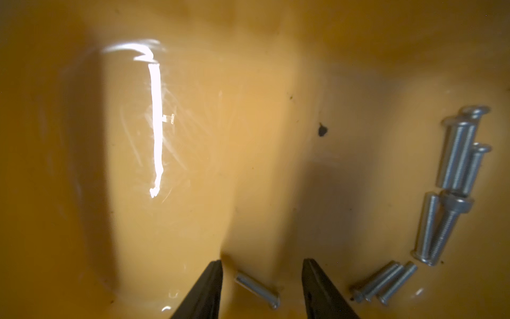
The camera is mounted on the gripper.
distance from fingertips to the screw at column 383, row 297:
84 mm
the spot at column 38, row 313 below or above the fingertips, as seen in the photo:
below
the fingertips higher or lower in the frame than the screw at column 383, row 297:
higher
